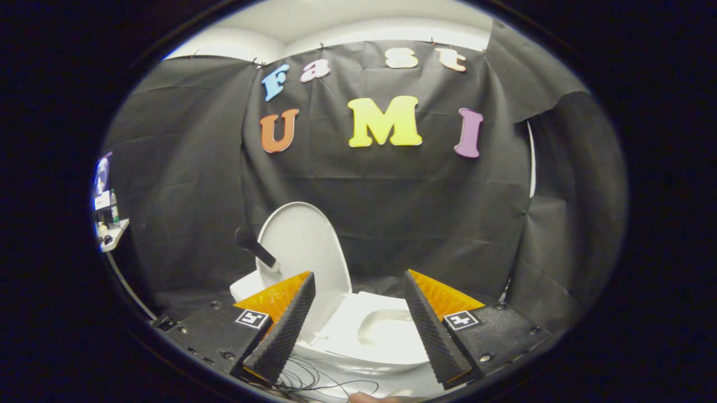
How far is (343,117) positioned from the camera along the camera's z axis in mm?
941

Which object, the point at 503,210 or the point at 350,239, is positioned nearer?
the point at 503,210

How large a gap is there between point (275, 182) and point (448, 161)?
1.116m

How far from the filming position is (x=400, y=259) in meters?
1.111

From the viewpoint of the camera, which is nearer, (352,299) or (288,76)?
(352,299)

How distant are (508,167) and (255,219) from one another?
1746 millimetres

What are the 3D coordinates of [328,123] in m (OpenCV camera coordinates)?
(-0.213, -0.562, 0.983)

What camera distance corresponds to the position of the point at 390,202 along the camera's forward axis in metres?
1.032

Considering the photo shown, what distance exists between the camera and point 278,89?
3.050 ft

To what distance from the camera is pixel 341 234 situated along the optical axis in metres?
1.157

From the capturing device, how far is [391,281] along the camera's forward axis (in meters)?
1.188

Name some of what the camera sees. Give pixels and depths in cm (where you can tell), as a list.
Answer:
- dark handle-like rod (255, 246)
- white toilet (386, 335): 43.7 cm

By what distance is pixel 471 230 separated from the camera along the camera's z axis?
93.5 centimetres

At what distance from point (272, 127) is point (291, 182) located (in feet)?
1.601

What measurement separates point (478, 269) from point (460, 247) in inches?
8.91

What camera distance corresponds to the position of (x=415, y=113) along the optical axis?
83.2 centimetres

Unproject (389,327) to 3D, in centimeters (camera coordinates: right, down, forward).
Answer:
(9.0, 49.1, 47.4)
